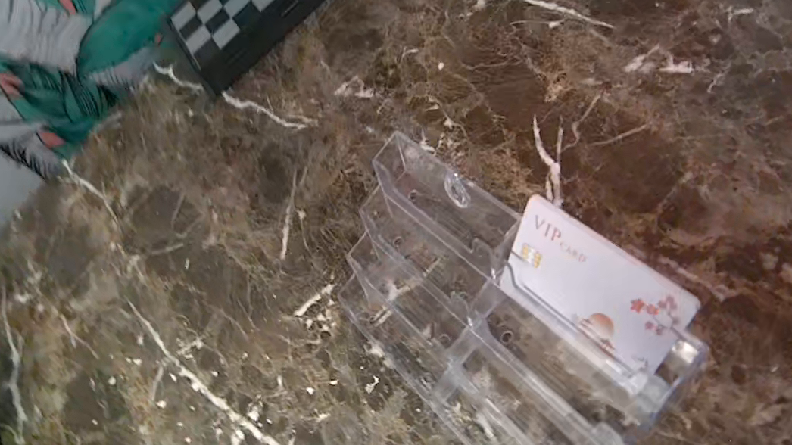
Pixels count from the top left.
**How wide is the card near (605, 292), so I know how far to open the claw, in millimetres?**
approximately 42mm

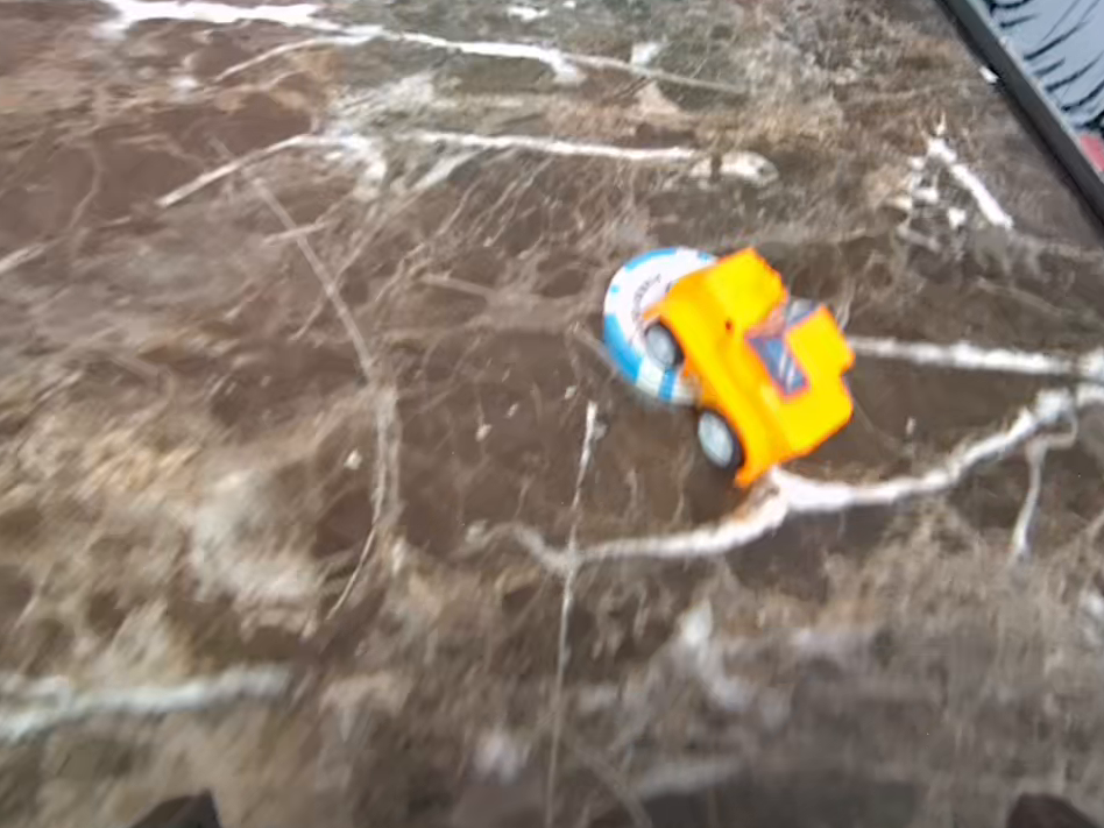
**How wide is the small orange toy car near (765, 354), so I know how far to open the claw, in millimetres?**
approximately 30mm

